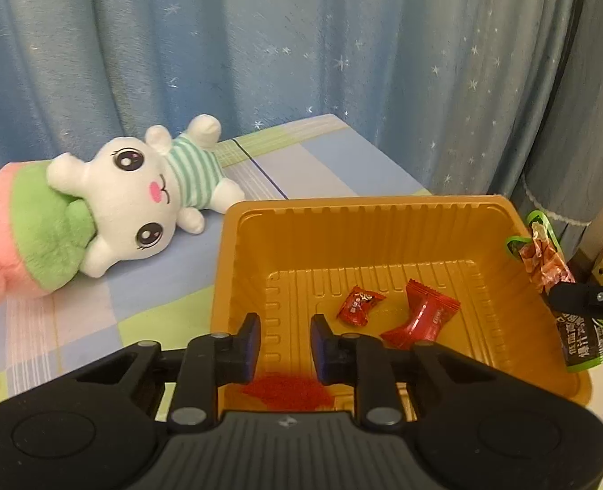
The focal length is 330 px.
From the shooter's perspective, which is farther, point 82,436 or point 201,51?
point 201,51

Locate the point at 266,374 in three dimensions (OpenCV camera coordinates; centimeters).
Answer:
(-2.7, 10.1, 24.7)

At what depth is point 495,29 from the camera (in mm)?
705

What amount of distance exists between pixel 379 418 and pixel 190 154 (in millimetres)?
321

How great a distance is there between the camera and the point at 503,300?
0.889 feet

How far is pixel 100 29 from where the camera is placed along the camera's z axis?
31.2cm

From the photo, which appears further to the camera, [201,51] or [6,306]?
[201,51]

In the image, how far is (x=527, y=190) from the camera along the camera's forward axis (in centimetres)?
103.2

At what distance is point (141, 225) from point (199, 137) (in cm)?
11.1

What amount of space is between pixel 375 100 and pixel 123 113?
1.787ft

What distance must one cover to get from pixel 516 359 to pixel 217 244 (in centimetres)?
31.4

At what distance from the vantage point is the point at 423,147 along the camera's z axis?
758mm

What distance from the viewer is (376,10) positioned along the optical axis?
537 millimetres

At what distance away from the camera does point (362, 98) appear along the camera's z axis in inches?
27.36

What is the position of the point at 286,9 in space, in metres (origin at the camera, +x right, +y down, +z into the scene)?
(-0.018, -0.355, 0.414)

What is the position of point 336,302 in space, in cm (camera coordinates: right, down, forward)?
(3.1, 5.1, 29.2)

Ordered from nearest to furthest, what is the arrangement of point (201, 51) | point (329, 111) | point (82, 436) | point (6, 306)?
point (82, 436), point (6, 306), point (201, 51), point (329, 111)

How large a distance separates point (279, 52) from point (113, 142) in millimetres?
318

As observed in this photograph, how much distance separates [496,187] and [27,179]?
4.517 feet

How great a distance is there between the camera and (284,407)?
225 millimetres

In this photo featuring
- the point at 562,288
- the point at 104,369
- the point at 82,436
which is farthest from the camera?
the point at 562,288

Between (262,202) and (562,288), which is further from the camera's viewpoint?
(262,202)

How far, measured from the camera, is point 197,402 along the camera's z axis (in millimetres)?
65
